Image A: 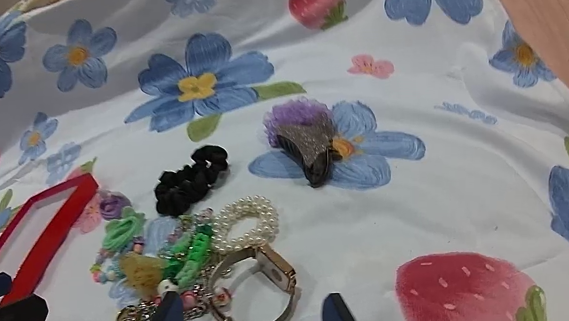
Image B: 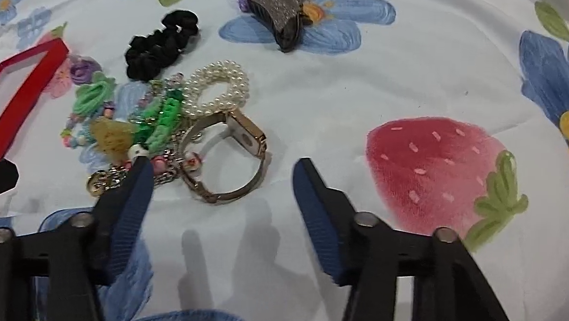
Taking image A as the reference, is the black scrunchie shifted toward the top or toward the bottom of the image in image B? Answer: toward the top
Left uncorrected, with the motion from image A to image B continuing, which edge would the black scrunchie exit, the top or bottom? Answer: top
